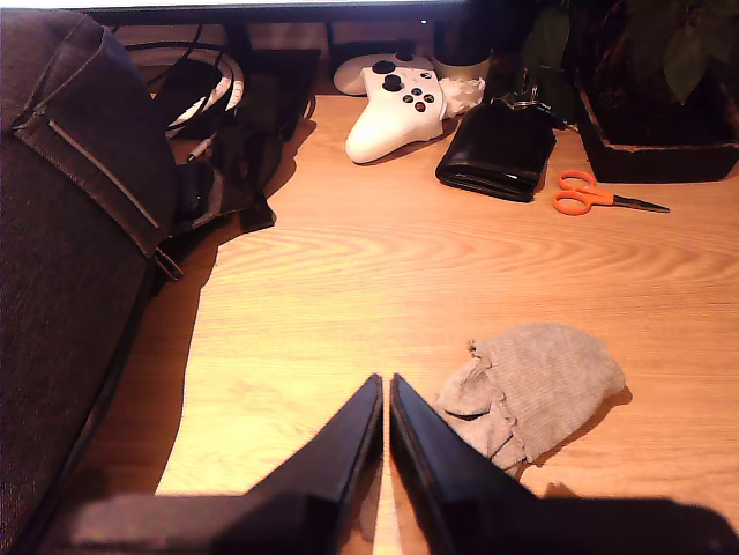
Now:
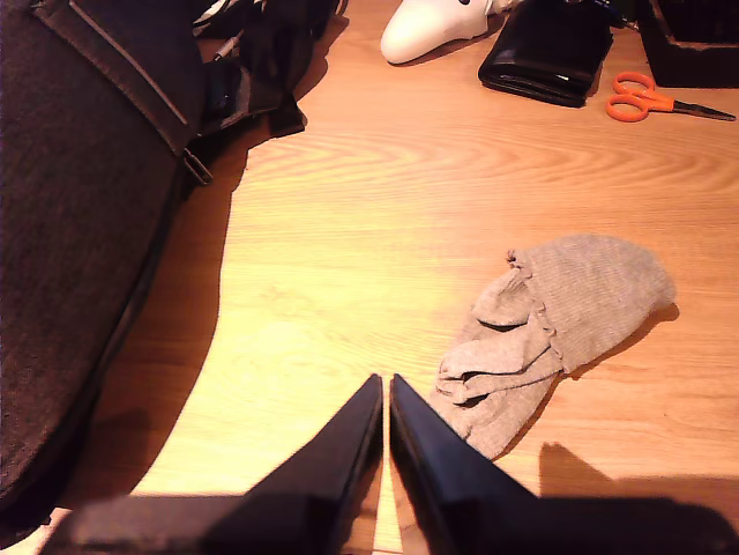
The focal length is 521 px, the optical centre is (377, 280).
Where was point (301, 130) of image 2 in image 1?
[271, 225]
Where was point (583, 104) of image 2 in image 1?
[532, 199]
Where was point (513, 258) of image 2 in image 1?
[473, 348]
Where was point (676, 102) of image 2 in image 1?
[615, 196]
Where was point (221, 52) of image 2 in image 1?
[194, 152]
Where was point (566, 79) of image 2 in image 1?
[515, 177]
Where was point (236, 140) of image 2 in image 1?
[207, 237]
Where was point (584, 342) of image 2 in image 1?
[544, 430]
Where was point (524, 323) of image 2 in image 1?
[487, 412]
